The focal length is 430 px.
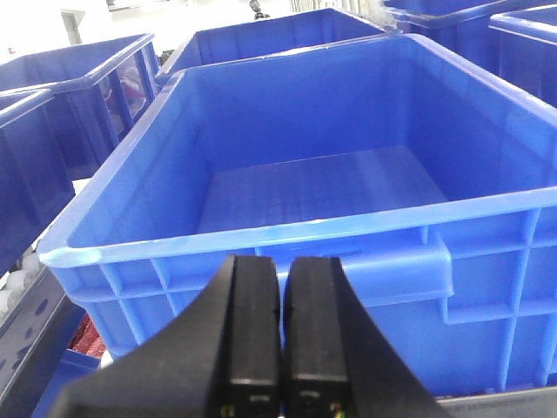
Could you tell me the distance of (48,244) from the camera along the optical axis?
0.242 m

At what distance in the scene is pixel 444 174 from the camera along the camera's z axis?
1.582 ft

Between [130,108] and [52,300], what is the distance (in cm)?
35.2

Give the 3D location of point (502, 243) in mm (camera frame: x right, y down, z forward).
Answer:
(118, 28, 220)

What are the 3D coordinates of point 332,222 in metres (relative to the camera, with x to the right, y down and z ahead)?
(0.032, 0.017, 0.219)

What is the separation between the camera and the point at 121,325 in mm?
257

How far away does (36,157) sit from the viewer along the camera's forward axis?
0.567 m

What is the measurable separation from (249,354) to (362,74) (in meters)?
0.548

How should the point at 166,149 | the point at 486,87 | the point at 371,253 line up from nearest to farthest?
the point at 371,253 → the point at 486,87 → the point at 166,149

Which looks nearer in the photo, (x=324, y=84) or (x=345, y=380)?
(x=345, y=380)

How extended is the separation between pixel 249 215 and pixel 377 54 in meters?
0.270

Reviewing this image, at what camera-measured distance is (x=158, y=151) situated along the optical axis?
16.66 inches

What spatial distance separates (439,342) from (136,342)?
0.599ft

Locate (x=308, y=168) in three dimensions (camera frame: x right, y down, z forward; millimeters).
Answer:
(56, -29, 617)

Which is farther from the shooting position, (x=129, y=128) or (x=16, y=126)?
(x=129, y=128)

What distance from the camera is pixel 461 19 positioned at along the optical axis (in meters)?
0.651

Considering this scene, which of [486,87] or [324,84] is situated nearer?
[486,87]

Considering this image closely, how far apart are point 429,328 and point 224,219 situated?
32.3 centimetres

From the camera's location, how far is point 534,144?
0.968ft

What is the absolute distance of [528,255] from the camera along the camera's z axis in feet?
0.734

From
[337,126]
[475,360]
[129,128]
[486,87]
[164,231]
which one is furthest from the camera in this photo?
[129,128]

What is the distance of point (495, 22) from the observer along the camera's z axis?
0.571 metres

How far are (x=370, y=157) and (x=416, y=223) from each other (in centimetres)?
41.5
